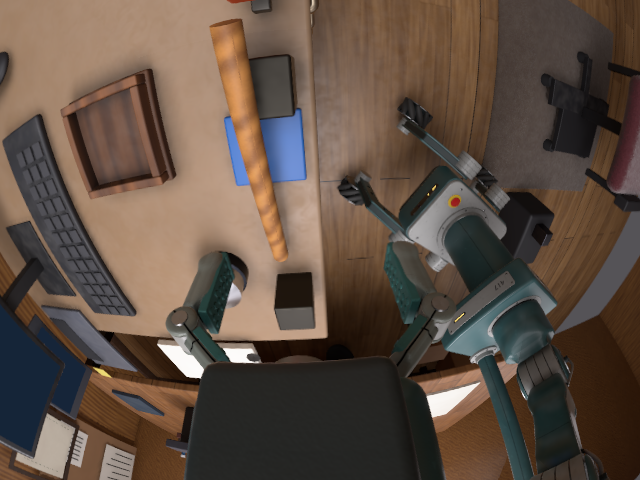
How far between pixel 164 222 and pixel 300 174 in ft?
0.886

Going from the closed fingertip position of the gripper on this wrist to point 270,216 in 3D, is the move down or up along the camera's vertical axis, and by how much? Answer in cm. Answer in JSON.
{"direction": "up", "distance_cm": 4.1}

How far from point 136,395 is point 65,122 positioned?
4.731ft

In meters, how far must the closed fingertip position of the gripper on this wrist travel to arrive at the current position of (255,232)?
0.361

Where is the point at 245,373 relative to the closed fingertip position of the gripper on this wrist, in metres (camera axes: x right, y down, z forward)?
(-0.006, 0.011, -0.084)

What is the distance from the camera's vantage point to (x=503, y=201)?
0.832m

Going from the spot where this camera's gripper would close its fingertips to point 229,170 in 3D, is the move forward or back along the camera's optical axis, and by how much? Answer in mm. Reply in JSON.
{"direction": "forward", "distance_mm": 271}

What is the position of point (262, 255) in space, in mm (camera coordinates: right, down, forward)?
(-108, 29, 496)

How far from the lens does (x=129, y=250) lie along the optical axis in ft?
1.550

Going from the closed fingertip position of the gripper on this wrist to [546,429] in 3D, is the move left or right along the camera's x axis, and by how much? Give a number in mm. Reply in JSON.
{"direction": "right", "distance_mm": 343}

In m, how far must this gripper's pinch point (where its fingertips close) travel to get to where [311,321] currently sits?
0.386

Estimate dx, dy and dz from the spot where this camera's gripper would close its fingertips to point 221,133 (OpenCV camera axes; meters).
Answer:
(-0.138, -0.164, 0.234)

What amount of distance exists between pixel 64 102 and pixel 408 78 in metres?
1.126

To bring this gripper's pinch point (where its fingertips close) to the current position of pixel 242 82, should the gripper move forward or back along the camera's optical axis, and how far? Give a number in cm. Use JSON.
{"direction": "forward", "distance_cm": 8.2}

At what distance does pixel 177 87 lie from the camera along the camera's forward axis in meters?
0.303

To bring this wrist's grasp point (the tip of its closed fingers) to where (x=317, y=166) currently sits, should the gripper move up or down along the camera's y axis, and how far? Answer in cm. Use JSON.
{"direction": "up", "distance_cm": 12.0}

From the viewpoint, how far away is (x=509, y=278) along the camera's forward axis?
19.59 inches

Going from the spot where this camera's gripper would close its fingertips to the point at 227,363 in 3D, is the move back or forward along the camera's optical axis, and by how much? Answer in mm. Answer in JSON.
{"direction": "back", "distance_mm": 82}

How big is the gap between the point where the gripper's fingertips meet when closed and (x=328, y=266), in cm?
141.6

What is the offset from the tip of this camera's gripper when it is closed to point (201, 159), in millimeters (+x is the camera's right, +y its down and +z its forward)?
(-177, -133, 255)
